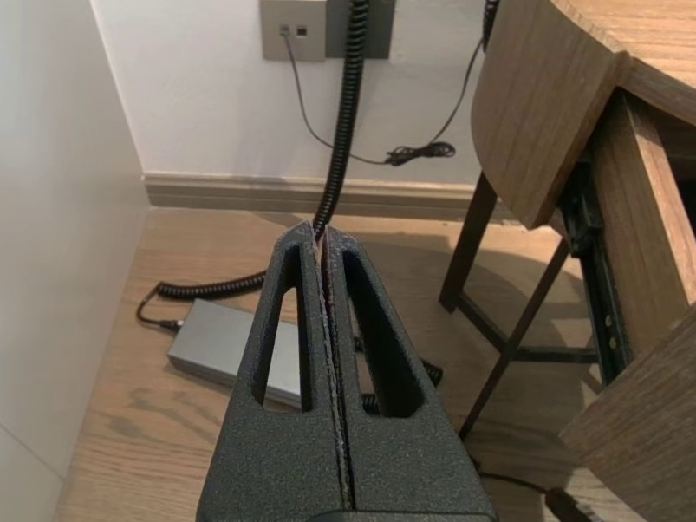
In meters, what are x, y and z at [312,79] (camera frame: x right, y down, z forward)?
(-0.054, -0.262, 0.814)

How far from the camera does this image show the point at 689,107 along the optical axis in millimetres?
339

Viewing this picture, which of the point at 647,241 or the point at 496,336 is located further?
the point at 496,336

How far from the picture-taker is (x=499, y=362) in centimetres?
70.8

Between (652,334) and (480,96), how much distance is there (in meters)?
0.25

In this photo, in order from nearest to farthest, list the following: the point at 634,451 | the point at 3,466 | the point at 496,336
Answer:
the point at 634,451 → the point at 3,466 → the point at 496,336

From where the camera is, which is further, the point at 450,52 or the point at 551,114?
the point at 450,52

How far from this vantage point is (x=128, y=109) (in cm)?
85.3

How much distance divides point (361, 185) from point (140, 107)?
388 mm

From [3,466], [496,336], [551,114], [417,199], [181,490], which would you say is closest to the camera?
[551,114]

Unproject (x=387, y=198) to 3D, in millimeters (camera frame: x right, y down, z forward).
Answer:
(63, -110, 1006)

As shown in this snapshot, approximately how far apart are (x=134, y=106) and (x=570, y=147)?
68.0cm

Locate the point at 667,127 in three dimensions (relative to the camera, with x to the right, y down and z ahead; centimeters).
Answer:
(22.0, -9.3, 42.5)

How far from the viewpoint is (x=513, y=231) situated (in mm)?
1034

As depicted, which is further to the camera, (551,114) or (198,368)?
(198,368)

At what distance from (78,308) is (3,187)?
9.26 inches

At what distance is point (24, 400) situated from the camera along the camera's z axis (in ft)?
1.97

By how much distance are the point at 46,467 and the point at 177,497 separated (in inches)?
6.61

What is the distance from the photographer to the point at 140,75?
801 mm

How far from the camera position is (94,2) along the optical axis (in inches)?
28.06

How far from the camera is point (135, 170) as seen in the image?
0.92 meters

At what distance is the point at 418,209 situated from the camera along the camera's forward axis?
1.03 meters

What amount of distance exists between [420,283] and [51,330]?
56.8cm
